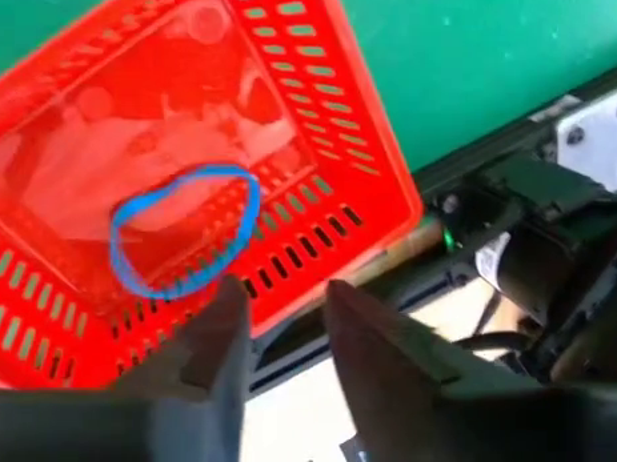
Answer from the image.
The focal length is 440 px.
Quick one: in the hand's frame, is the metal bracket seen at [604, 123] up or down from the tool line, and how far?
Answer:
up 0.028 m
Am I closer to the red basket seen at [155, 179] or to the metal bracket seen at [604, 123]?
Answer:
the red basket
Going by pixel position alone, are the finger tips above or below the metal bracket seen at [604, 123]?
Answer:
below
